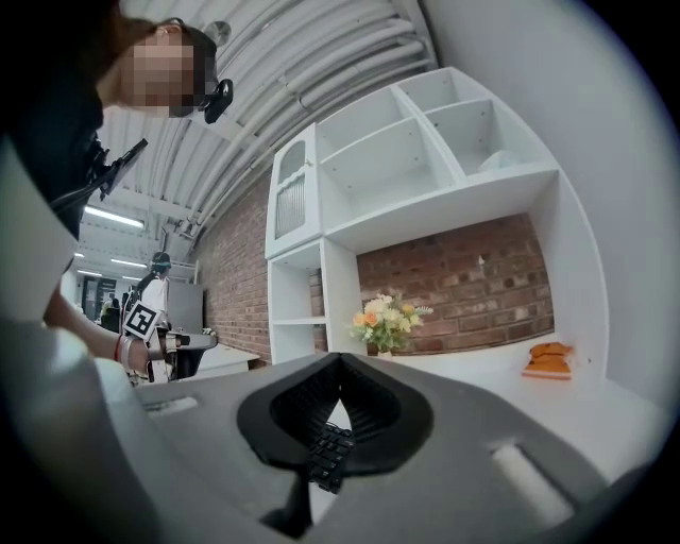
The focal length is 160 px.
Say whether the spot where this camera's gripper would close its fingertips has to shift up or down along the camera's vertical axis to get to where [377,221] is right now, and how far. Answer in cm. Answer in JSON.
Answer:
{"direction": "up", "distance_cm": 20.3}

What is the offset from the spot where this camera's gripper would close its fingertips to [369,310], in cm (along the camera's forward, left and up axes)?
(32.4, -8.2, -5.0)

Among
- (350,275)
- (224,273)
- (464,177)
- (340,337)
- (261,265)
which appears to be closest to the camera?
(464,177)

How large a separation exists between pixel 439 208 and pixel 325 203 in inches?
14.73

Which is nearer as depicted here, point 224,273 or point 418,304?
point 418,304

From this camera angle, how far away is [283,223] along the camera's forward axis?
0.61m

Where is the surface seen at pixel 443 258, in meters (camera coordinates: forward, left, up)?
(0.603, -0.423, 0.061)

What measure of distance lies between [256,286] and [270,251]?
0.73 m

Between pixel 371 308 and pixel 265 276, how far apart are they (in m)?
0.99

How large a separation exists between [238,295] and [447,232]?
1.65 meters

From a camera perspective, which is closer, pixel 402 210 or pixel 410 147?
pixel 402 210

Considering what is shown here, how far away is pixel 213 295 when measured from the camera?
1.72m

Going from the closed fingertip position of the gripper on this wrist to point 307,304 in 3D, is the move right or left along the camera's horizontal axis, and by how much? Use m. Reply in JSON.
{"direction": "left", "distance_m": 0.160}

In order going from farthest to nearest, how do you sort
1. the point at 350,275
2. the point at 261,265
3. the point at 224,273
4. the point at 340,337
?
the point at 224,273 > the point at 261,265 > the point at 350,275 > the point at 340,337

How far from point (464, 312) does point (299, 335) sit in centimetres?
69.9

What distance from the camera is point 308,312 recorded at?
30.04 inches

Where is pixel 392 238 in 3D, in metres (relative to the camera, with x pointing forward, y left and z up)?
(0.578, -0.190, 0.130)

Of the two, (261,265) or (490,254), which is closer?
(490,254)

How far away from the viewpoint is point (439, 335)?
1.859 feet

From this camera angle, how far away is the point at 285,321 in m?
0.54

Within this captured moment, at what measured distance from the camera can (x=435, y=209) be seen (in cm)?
39.7

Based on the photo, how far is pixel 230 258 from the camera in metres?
1.56

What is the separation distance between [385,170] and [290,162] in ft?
1.50

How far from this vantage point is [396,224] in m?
0.47

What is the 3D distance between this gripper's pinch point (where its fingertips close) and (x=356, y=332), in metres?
0.37

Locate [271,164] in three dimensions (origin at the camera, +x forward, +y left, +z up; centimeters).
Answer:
(145.3, 75.5, 117.4)

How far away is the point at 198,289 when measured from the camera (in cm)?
170.4
